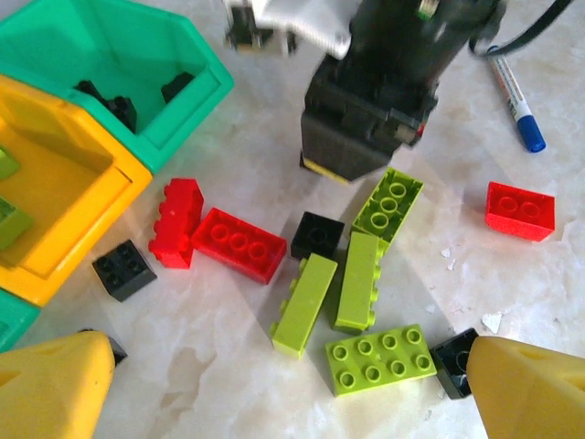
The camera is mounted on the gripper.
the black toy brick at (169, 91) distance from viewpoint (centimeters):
32.3
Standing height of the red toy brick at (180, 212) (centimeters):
3.1
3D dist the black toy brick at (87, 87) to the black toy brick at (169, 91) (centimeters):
8.8
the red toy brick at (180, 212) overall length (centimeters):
6.7
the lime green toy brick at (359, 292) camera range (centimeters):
23.2
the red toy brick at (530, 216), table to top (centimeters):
2.4
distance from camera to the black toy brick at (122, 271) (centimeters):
25.6
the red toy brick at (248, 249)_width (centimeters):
3.4
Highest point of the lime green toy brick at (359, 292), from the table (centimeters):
3.2
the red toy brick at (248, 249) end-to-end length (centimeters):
6.6
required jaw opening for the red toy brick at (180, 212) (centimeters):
2.9
